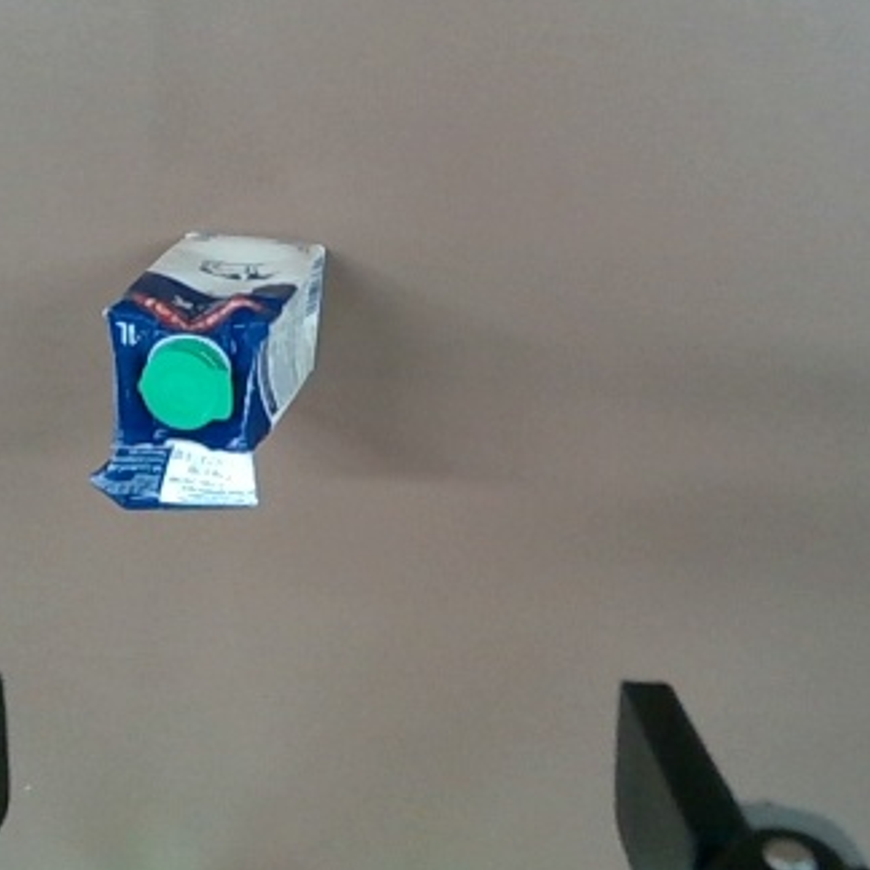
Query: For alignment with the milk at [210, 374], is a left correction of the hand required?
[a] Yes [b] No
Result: a
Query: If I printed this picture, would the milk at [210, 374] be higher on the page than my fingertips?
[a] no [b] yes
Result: b
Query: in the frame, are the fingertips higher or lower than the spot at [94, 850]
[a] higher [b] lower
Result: a
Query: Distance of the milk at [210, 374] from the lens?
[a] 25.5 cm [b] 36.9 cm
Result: b
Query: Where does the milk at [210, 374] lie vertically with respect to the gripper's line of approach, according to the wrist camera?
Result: up 2.0 cm
